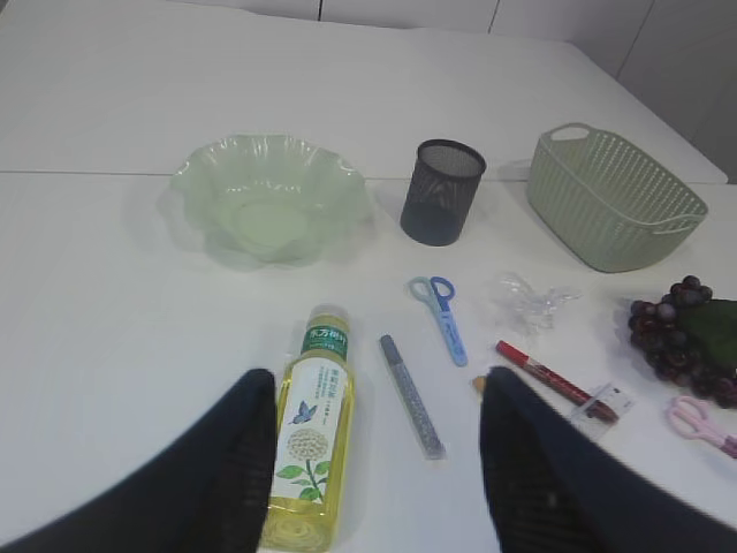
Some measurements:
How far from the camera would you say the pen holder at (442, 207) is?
Approx. 66.3cm
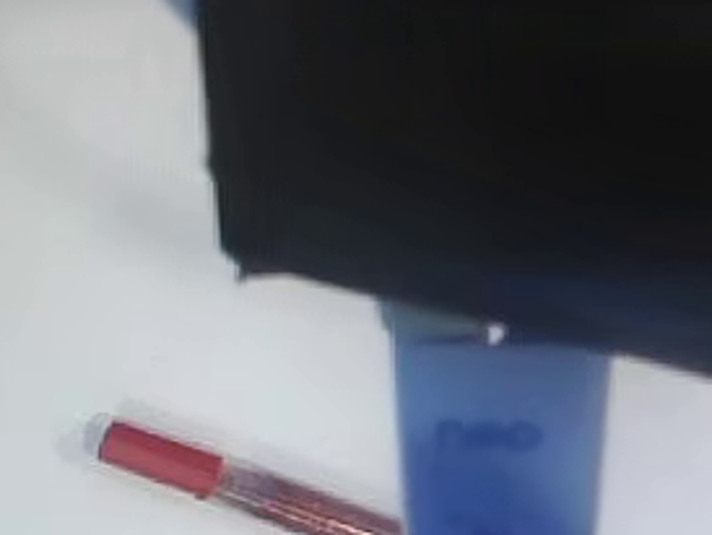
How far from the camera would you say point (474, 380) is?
Approx. 9.9cm
